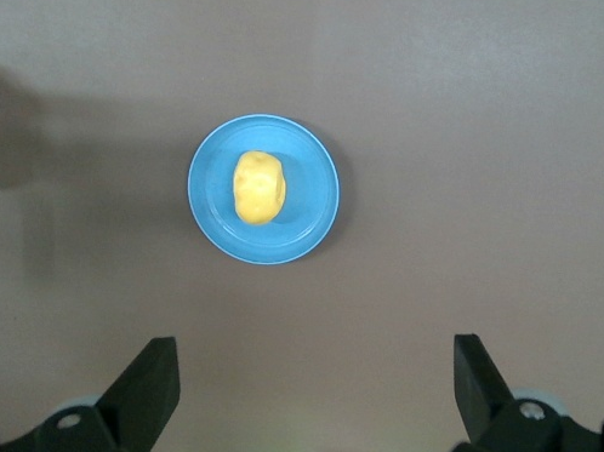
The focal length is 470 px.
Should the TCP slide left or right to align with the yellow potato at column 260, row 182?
left
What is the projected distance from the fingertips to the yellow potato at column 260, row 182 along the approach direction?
about 402 mm
